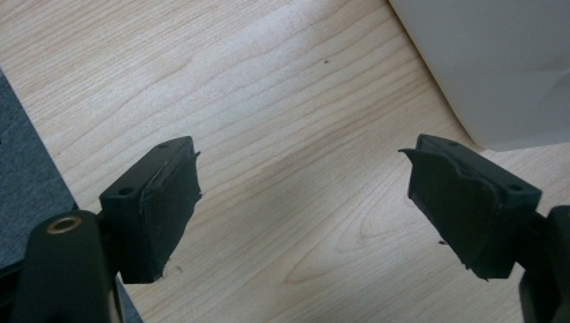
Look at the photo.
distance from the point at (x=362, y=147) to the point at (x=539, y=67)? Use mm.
79
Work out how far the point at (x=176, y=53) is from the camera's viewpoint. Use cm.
16.1
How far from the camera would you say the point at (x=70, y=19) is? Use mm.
160
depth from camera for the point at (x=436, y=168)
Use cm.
9.1
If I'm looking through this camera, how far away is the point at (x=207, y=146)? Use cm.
15.7
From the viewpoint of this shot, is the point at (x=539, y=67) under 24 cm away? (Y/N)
Y
